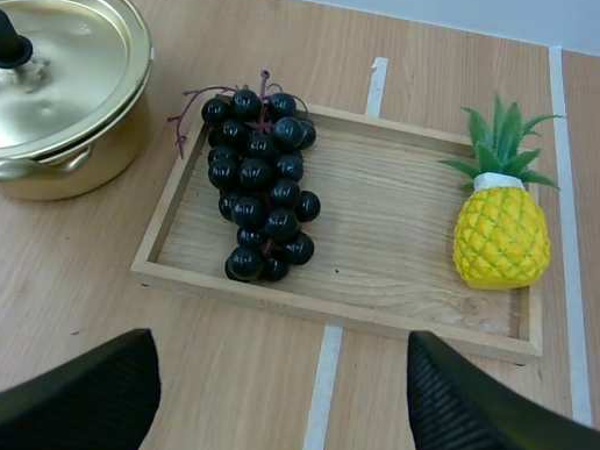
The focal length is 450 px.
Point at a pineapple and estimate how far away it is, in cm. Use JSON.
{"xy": [501, 241], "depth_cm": 26.3}
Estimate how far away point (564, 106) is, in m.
0.402
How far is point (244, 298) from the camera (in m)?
0.284
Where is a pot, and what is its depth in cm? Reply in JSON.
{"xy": [55, 47], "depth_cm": 29.2}
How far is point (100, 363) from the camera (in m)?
0.090
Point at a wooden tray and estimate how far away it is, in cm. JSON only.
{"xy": [380, 276], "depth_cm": 30.8}
